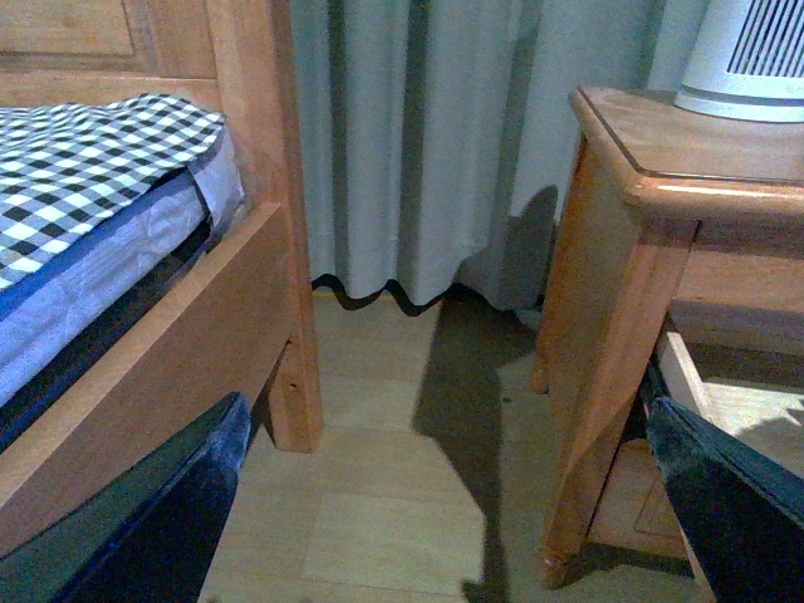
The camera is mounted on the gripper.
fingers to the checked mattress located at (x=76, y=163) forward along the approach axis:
26 cm
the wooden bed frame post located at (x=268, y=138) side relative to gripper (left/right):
left
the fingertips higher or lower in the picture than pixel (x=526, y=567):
higher
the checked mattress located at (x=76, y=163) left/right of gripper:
left
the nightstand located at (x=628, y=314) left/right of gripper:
right
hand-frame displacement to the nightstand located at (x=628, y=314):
17 cm right, 13 cm down, 26 cm forward
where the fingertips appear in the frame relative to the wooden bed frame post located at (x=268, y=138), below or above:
below
